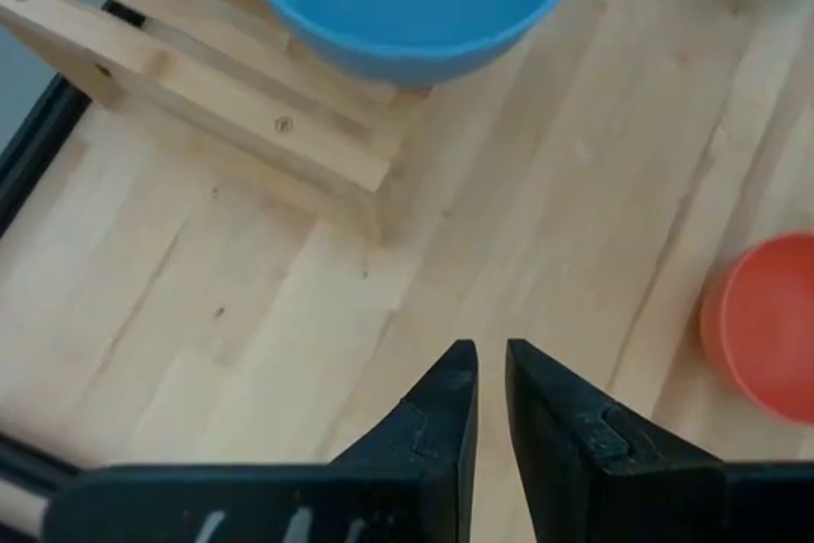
[INFO] the bowl at x=801, y=325 left/right of gripper: Right.
[INFO] remaining stroke from fingertips to the bowl at x=801, y=325: 29.1 centimeters.
